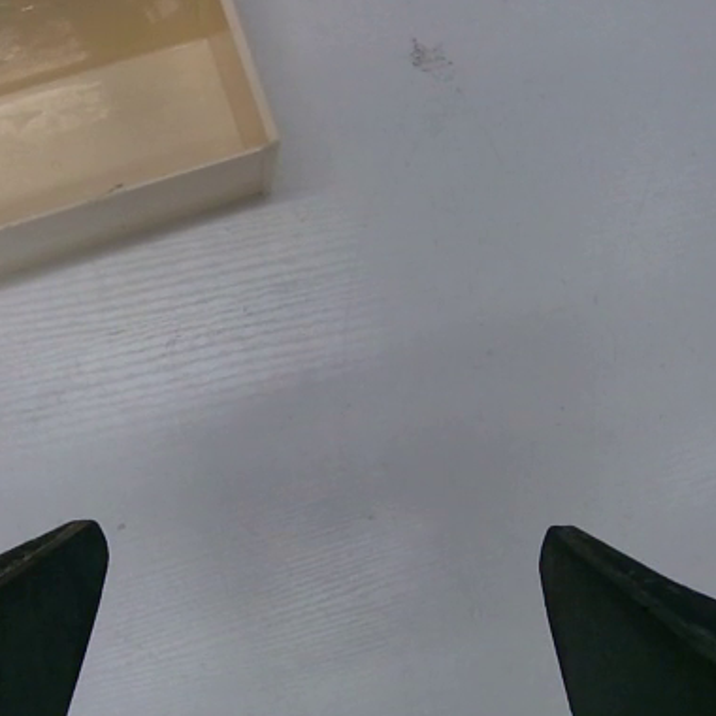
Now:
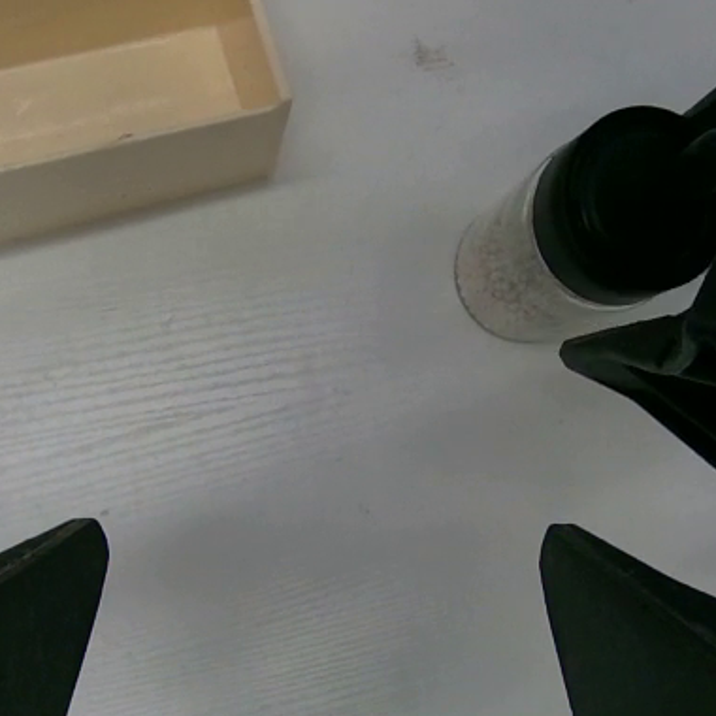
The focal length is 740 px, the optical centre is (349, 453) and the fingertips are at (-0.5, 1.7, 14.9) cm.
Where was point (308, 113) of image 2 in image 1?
[304, 124]
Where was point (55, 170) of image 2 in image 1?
[52, 221]
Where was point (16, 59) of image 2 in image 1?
[11, 90]
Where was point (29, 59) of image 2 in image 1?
[23, 89]
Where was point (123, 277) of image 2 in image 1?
[127, 301]
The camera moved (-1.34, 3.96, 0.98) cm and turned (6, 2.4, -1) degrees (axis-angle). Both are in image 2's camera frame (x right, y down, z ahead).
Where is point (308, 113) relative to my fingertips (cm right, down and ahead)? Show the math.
Match in image 1: (304, 124)
Lens distortion: small
Corrected for the turn = (304, 124) rotated by (-6, -2.4, 1) degrees = (280, 211)
Parallax in y = 211 − 113 = 98 px
Pixels from centre = 211 − 453 = -242 px
Depth = (focal length × move down − pixels from centre × move ahead) / parallax = (740 × 3.96 − (-242) × 0.98) / 98 = (2930.4 − (-237.16)) / 98 = 3167.56 / 98 = 32.3 cm
Right of the camera = (x − centre x) × depth / focal length = (308 − 349) × 32.3 / 740 = -1.8 cm
Down from the camera = (y − centre y) × depth / focal length = (113 − 453) × 32.3 / 740 = -14.8 cm
From the fingertips = (right, down, depth) − fingertips = (-1.8, -14.8, 32.3) − (-0.5, 1.7, 14.9) = (-1.3, -16.5, 17.4) cm
Is that point where the fingertips would close? no
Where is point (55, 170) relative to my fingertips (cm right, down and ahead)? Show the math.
Match in image 1: (52, 221)
Lens distortion: small
Corrected for the turn = (52, 221) rotated by (-6, -2.4, 1) degrees = (27, 295)
Parallax in y = 295 − 170 = 125 px
Pixels from centre = 295 − 453 = -158 px
Depth = (focal length × move down − pixels from centre × move ahead) / parallax = (740 × 3.96 − (-158) × 0.98) / 125 = (2930.4 − (-154.84)) / 125 = 3085.24 / 125 = 24.7 cm
Right of the camera ≈ -9.9 cm
Down from the camera ≈ -9.5 cm
From the fingertips = (right, down, depth) − fingertips = (-9.9, -9.5, 24.7) − (-0.5, 1.7, 14.9) = (-9.4, -11.2, 9.8) cm
Is that point where the fingertips would close? no
